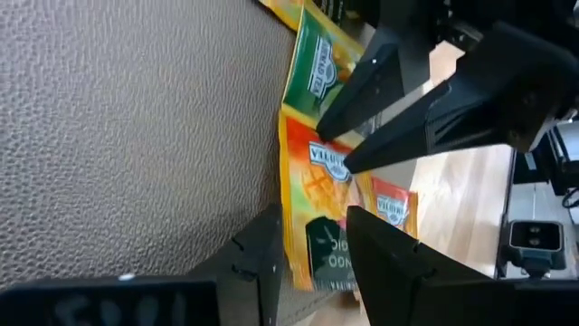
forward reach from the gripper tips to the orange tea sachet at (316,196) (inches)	0.9
